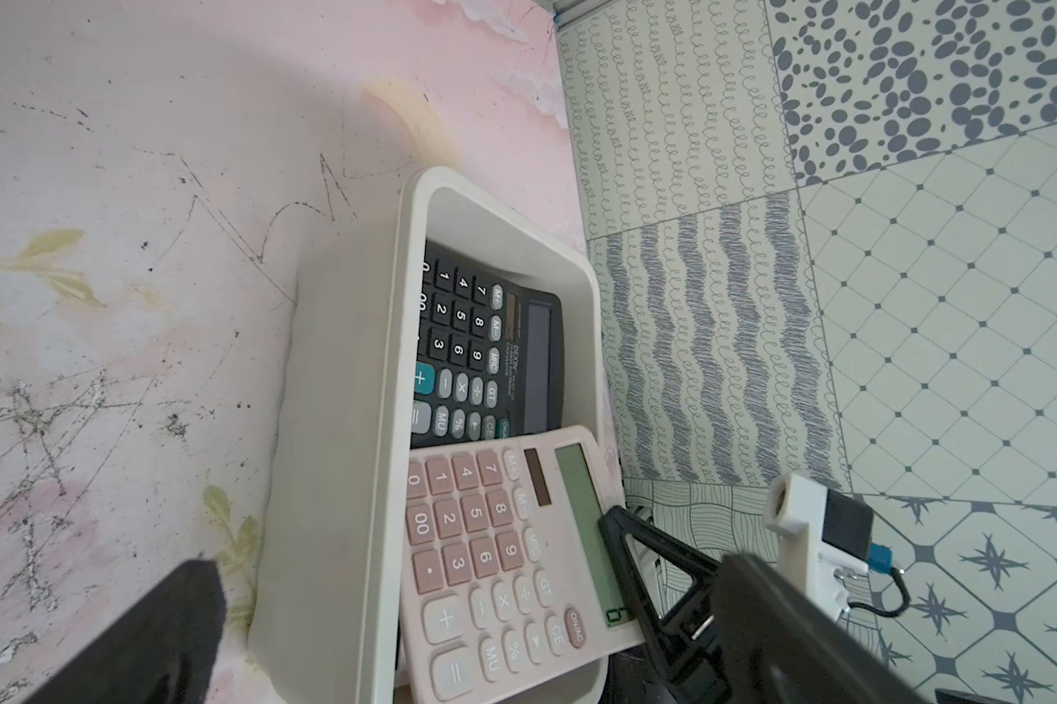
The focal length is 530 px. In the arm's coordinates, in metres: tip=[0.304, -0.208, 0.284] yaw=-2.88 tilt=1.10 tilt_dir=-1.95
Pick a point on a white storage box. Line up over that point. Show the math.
White storage box: pixel (331, 560)
Spot straight below the gripper: (63, 522)
Error right in the picture ≈ 0.096 m
Error up in the picture ≈ -0.018 m
Picture right, in the arm's axes = (cos(yaw), sin(yaw)) = (cos(-2.88), sin(-2.88)) = (-0.966, -0.259)
Picture up, in the arm's axes = (-sin(yaw), cos(yaw)) = (0.259, -0.966)
Move = error right · picture right + error up · picture up = 0.096 · (-0.966, -0.259) + (-0.018) · (0.259, -0.966) = (-0.097, -0.007) m
Goal = tip + move = (0.304, -0.208) + (-0.097, -0.007) = (0.207, -0.215) m
Distance to move = √((-0.097)² + (-0.007)²) = 0.097 m
Lined up already (within 0.02 m)? 0.097 ≥ 0.02, so no
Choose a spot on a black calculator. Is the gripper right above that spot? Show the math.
Black calculator: pixel (487, 388)
Spot straight below the gripper: (63, 522)
Error right in the picture ≈ 0.196 m
Error up in the picture ≈ 0.073 m
Picture right, in the arm's axes = (cos(yaw), sin(yaw)) = (cos(-2.88), sin(-2.88)) = (-0.966, -0.259)
Picture up, in the arm's axes = (-sin(yaw), cos(yaw)) = (0.259, -0.966)
Move = error right · picture right + error up · picture up = 0.196 · (-0.966, -0.259) + 0.073 · (0.259, -0.966) = (-0.170, -0.121) m
Goal = tip + move = (0.304, -0.208) + (-0.170, -0.121) = (0.134, -0.329) m
Distance to move = √((-0.170)² + (-0.121)²) = 0.209 m
Lined up (within 0.02 m)? 0.209 ≥ 0.02, so no
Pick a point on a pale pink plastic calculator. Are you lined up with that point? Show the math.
Pale pink plastic calculator: pixel (512, 599)
Spot straight below the gripper: (63, 522)
Error right in the picture ≈ 0.172 m
Error up in the picture ≈ -0.039 m
Picture right, in the arm's axes = (cos(yaw), sin(yaw)) = (cos(-2.88), sin(-2.88)) = (-0.966, -0.259)
Picture up, in the arm's axes = (-sin(yaw), cos(yaw)) = (0.259, -0.966)
Move = error right · picture right + error up · picture up = 0.172 · (-0.966, -0.259) + (-0.039) · (0.259, -0.966) = (-0.176, -0.007) m
Goal = tip + move = (0.304, -0.208) + (-0.176, -0.007) = (0.128, -0.215) m
Distance to move = √((-0.176)² + (-0.007)²) = 0.176 m
Lined up (within 0.02 m)? 0.176 ≥ 0.02, so no
